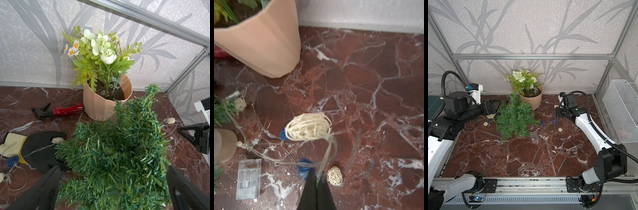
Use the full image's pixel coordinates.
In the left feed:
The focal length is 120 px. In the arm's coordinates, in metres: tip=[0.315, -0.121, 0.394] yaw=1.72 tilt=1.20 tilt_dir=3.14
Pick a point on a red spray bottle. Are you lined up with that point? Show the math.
Red spray bottle: at (66, 110)
Where the gripper would land if it went straight down: (84, 191)
Offset right in the image ≈ -0.082 m
Offset up in the image ≈ 0.279 m
Image right, in the arm's axes = (cos(yaw), sin(yaw)) = (cos(1.72), sin(1.72)) = (-0.149, 0.989)
Image up, in the arm's axes = (-sin(yaw), cos(yaw)) = (-0.989, -0.149)
Move = offset right × image right + offset up × image up = -0.082 × (-0.149, 0.989) + 0.279 × (-0.989, -0.149) = (-0.264, -0.123) m
New position = tip + move = (0.315, -0.121) + (-0.264, -0.123) = (0.051, -0.244) m
Length of the move = √((-0.264)² + (-0.123)²) = 0.291 m
Lined up (within 0.02 m)? 0.291 ≥ 0.02, so no
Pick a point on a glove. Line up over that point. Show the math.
Glove: at (36, 142)
Where the gripper would land if it went straight down: (84, 191)
Offset right in the image ≈ -0.147 m
Offset up in the image ≈ 0.146 m
Image right, in the arm's axes = (cos(yaw), sin(yaw)) = (cos(1.72), sin(1.72)) = (-0.149, 0.989)
Image up, in the arm's axes = (-sin(yaw), cos(yaw)) = (-0.989, -0.149)
Move = offset right × image right + offset up × image up = -0.147 × (-0.149, 0.989) + 0.146 × (-0.989, -0.149) = (-0.122, -0.167) m
New position = tip + move = (0.315, -0.121) + (-0.122, -0.167) = (0.193, -0.288) m
Length of the move = √((-0.122)² + (-0.167)²) = 0.207 m
Lined up to begin with (within 0.02 m)? 0.207 ≥ 0.02, so no
